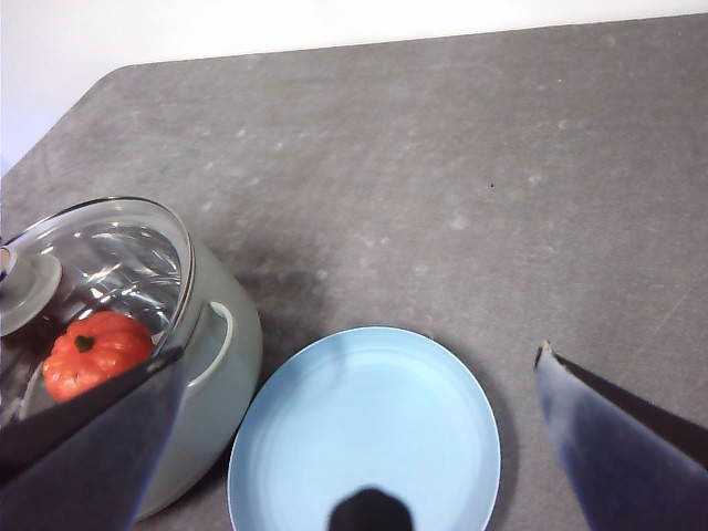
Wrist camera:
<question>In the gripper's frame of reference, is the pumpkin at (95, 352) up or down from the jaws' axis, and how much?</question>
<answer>Down: 12.5 centimetres</answer>
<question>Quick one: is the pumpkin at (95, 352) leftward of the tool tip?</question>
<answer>Yes</answer>
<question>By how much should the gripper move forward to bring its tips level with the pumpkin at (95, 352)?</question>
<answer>Around 21.0 centimetres</answer>
